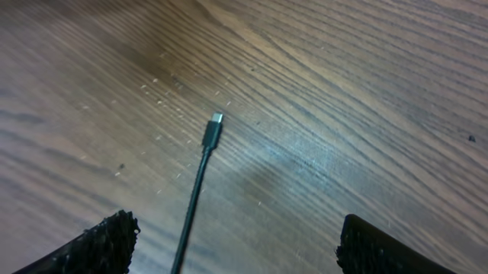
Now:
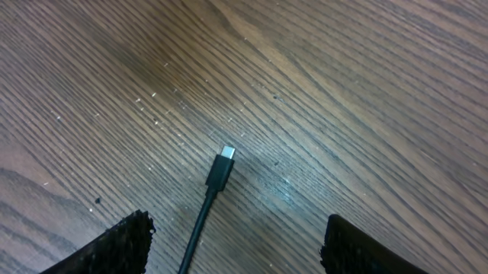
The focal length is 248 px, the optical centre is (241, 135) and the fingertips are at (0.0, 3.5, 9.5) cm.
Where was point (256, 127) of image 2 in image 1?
[239, 96]
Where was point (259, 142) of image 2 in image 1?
[243, 108]
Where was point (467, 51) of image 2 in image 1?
[423, 7]
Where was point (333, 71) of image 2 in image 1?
[301, 41]
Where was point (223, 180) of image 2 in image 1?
[214, 140]
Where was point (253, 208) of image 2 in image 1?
[242, 160]
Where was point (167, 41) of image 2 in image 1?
[161, 36]
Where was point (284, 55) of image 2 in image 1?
[258, 34]
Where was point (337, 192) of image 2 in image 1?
[311, 141]
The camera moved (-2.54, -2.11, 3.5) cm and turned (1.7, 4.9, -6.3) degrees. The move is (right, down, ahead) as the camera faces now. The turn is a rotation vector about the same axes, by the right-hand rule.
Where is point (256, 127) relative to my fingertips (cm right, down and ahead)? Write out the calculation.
Match in image 1: (239, 96)
Lens distortion: small
With the camera's turn undone = (239, 96) rotated by (-1.7, -4.9, 6.3) degrees = (222, 102)
Disparity in x = 222 − 256 = -34 px
Pixels from centre = 222 − 241 = -19 px
Depth = (focal length × move right − pixels from centre × move ahead) / disparity = (248 × (-2.54) − (-19) × 3.5) / (-34) = (-629.92 − (-66.5)) / (-34) = -563.42 / (-34) = 16.6 cm
Right of the camera = (x − centre x) × depth / focal length = (256 − 241) × 16.6 / 248 = 1.0 cm
Down from the camera = (y − centre y) × depth / focal length = (127 − 135) × 16.6 / 248 = -0.5 cm
Offset = (right, down, depth) − fingertips = (1.0, -0.5, 16.6) − (0.0, 3.5, 9.5) = (1.0, -4.0, 7.1) cm
Between the fingers? no
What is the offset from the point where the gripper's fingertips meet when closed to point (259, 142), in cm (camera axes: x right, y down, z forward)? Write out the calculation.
Match in image 1: (243, 108)
Lens distortion: small
With the camera's turn undone = (243, 108) rotated by (-1.7, -4.9, 6.3) degrees = (224, 115)
Disparity in x = 224 − 259 = -35 px
Pixels from centre = 224 − 241 = -17 px
Depth = (focal length × move right − pixels from centre × move ahead) / disparity = (248 × (-2.54) − (-17) × 3.5) / (-35) = (-629.92 − (-59.5)) / (-35) = -570.42 / (-35) = 16.3 cm
Right of the camera = (x − centre x) × depth / focal length = (259 − 241) × 16.3 / 248 = 1.2 cm
Down from the camera = (y − centre y) × depth / focal length = (142 − 135) × 16.3 / 248 = 0.5 cm
Offset = (right, down, depth) − fingertips = (1.2, 0.5, 16.3) − (0.0, 3.5, 9.5) = (1.2, -3.0, 6.8) cm
Between the fingers? no
